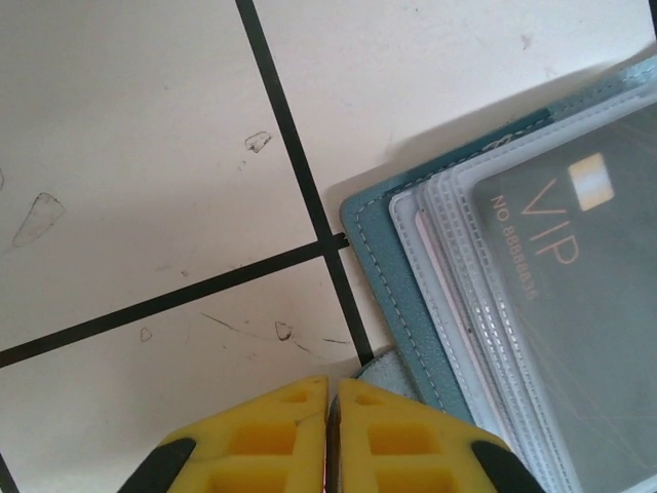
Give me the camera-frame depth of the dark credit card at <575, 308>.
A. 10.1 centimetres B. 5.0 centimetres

A

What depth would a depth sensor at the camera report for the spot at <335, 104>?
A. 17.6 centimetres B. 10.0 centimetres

B

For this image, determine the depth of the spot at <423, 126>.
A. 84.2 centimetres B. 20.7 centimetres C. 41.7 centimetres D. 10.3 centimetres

D

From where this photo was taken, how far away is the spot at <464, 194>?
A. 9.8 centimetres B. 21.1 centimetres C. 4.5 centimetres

A

